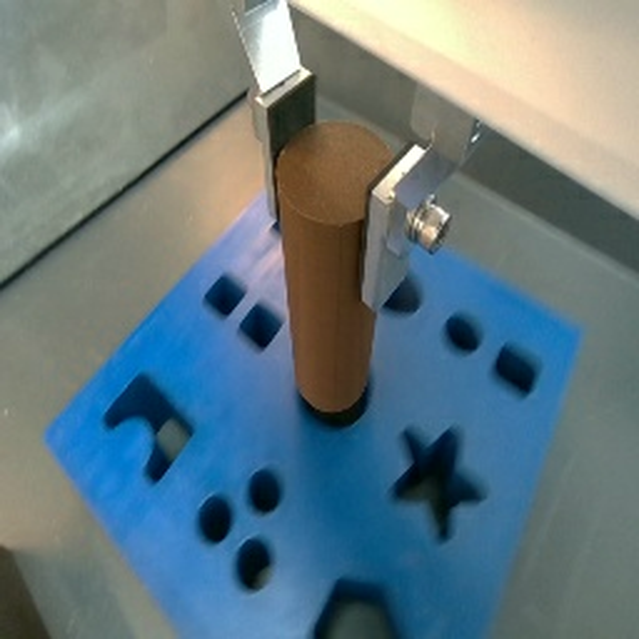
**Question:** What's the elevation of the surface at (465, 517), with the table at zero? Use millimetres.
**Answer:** 50 mm

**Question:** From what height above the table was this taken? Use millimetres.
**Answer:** 249 mm

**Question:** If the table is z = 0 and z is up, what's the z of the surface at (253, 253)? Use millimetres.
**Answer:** 49 mm

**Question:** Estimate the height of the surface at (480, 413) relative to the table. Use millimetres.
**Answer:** 50 mm

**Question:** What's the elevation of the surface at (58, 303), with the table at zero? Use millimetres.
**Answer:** 0 mm

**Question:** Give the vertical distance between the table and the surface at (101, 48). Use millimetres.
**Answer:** 71 mm

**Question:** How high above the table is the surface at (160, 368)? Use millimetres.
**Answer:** 49 mm

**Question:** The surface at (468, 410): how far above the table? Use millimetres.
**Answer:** 50 mm

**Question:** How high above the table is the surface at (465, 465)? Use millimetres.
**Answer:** 50 mm

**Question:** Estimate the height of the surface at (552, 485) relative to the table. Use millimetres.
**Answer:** 0 mm

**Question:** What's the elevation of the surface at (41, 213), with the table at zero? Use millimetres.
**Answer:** 20 mm

